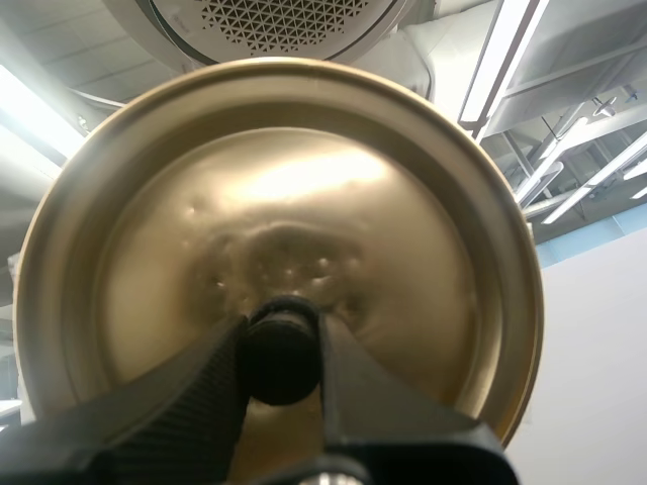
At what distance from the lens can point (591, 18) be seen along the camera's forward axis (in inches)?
83.32

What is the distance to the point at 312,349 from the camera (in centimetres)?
11.2

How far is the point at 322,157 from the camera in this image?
5.64 inches

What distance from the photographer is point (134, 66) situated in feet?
7.50

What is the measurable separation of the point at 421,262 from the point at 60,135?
1.70 m

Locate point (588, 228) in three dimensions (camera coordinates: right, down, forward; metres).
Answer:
(3.582, -0.176, 5.404)

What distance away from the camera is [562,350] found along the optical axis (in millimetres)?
550

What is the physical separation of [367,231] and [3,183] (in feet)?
7.59

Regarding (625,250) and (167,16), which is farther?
(167,16)

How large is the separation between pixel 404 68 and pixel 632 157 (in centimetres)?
375.5

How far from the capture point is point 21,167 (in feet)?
5.82

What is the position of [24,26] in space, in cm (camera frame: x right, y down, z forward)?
(-149.0, -104.8, 190.4)

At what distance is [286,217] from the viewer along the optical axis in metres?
0.14

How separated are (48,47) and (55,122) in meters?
1.00

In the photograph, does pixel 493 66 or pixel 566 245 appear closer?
pixel 493 66

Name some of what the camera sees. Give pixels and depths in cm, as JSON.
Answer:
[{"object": "gold lid", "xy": [304, 182], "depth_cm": 14.2}]

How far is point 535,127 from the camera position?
13.785 feet

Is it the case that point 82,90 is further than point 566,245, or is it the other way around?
point 566,245
